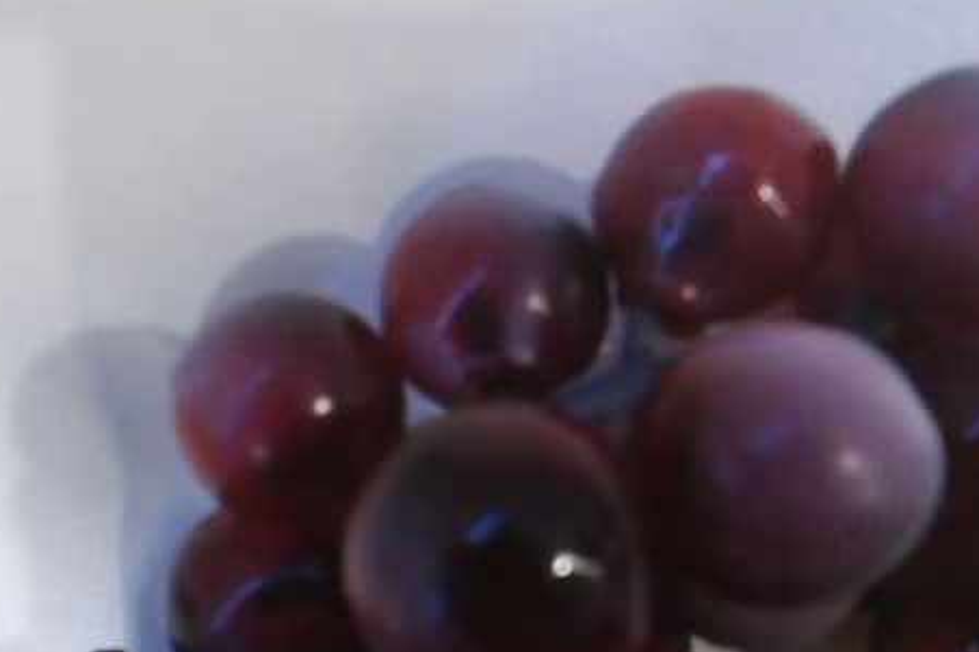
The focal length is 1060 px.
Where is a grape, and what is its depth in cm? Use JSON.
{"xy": [497, 289], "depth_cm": 9.1}
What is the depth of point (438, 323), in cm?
9.3
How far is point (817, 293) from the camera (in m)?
0.098
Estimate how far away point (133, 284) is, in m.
0.107
